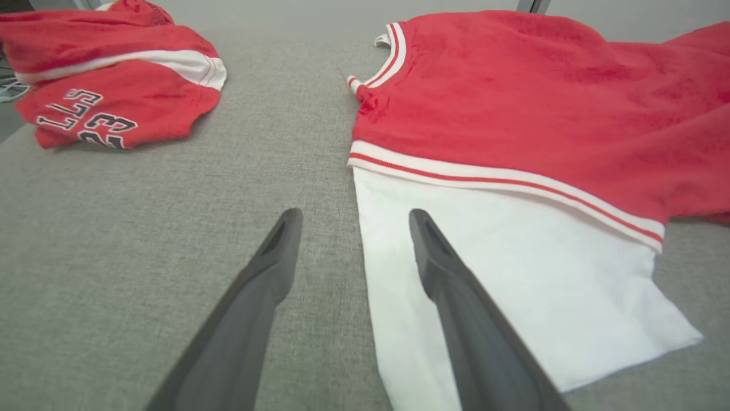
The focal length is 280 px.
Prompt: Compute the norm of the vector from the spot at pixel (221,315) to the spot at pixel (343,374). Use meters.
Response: It comes to 0.069 meters.

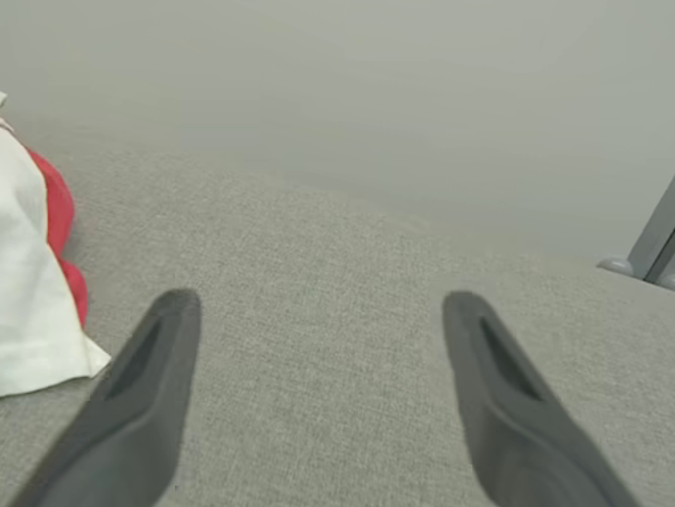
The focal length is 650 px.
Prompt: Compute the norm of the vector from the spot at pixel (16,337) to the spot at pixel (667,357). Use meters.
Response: It comes to 0.310 meters.

